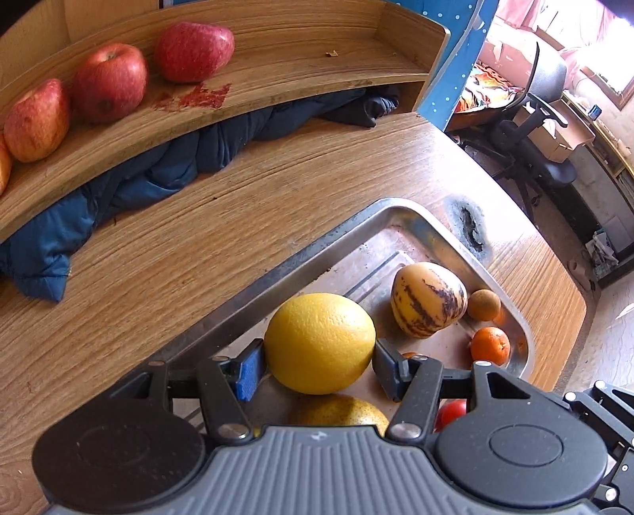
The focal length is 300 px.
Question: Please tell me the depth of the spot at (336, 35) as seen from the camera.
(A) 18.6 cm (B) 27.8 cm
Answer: B

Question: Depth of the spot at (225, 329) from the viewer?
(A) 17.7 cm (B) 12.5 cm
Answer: A

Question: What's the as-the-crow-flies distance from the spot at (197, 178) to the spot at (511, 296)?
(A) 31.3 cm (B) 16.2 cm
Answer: A

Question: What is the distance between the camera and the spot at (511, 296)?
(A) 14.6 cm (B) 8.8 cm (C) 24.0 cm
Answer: C

